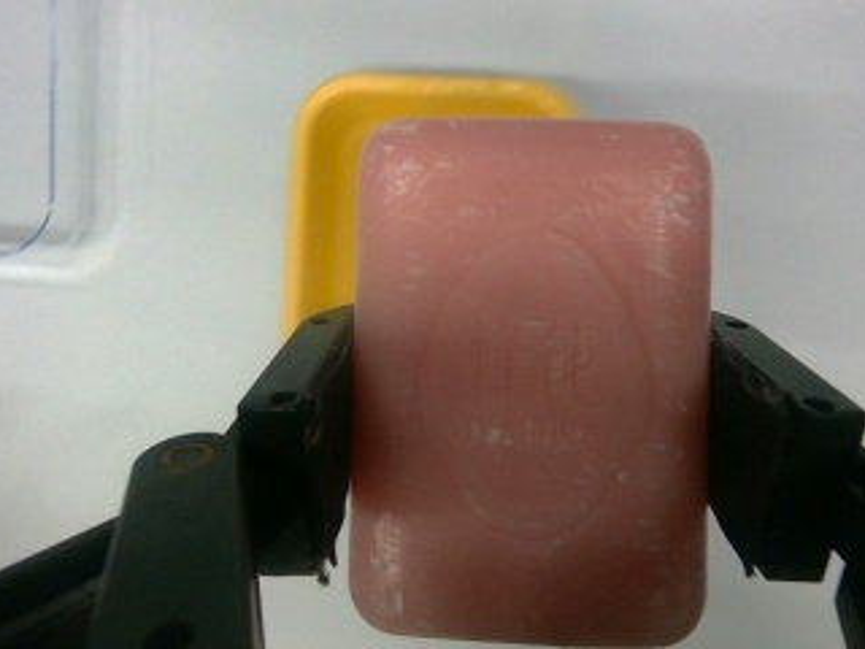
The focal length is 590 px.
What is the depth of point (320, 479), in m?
0.071
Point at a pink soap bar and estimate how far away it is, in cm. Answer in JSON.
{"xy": [528, 361], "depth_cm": 7.8}
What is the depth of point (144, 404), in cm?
24.1
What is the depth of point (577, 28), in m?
0.211
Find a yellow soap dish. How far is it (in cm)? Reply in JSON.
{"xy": [358, 101], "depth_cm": 18.8}
